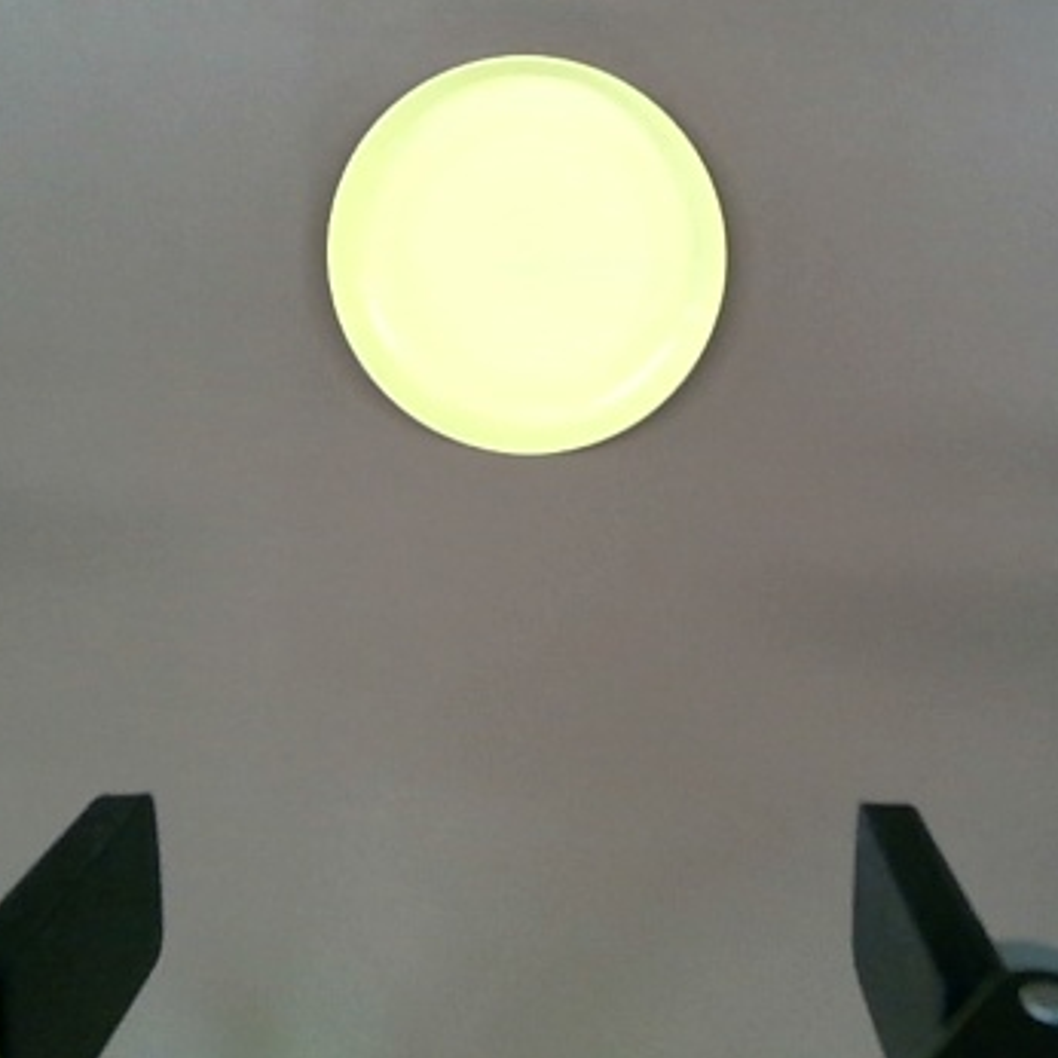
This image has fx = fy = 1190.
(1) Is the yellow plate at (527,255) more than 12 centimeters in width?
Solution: yes
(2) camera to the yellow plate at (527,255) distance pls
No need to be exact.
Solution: 0.56 meters
